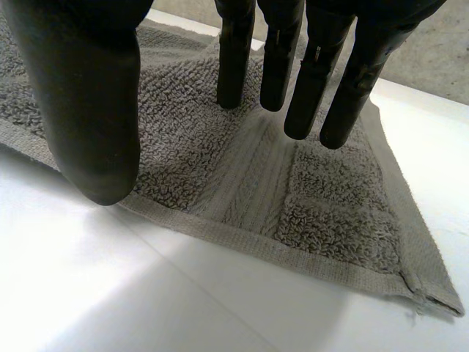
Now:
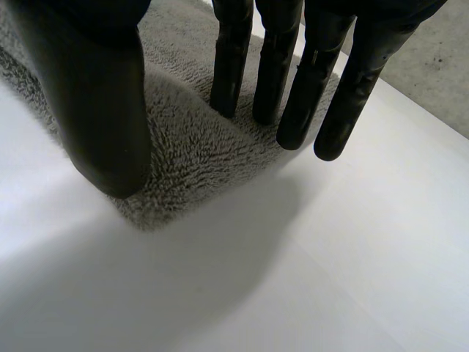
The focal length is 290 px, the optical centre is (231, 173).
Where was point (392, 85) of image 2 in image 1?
[423, 90]
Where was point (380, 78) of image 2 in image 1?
[406, 86]
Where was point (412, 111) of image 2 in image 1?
[464, 114]
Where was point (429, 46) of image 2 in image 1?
[457, 37]
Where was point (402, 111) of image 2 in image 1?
[453, 116]
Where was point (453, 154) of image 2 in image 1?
out of view
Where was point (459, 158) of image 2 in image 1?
out of view
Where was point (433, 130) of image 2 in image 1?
out of view
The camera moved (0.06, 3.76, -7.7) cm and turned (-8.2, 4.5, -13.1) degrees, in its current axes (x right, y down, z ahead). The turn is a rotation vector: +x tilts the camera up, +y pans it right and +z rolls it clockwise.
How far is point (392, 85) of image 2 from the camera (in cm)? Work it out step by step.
Same point in image 1: (423, 90)
Lens distortion: small
With the camera's turn undone = (423, 90) rotated by (8.2, -4.5, 13.1) degrees = (417, 93)
Disparity in x = 417 - 392 = 25 px
Pixels from centre = 417 - 231 = 186 px
Depth = (focal length * move right - pixels from centre * move ahead) / disparity = (290 * 0.06 - 186 * (-7.7)) / 25 = (17.4 - (-1432.2)) / 25 = 1449.6 / 25 = 58.0 cm
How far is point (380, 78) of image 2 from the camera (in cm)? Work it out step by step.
Same point in image 1: (406, 86)
Lens distortion: small
With the camera's turn undone = (406, 86) rotated by (8.2, -4.5, 13.1) degrees = (403, 84)
Disparity in x = 403 - 380 = 23 px
Pixels from centre = 403 - 231 = 172 px
Depth = (focal length * move right - pixels from centre * move ahead) / disparity = (290 * 0.06 - 172 * (-7.7)) / 23 = (17.4 - (-1324.4)) / 23 = 1341.8 / 23 = 58.3 cm
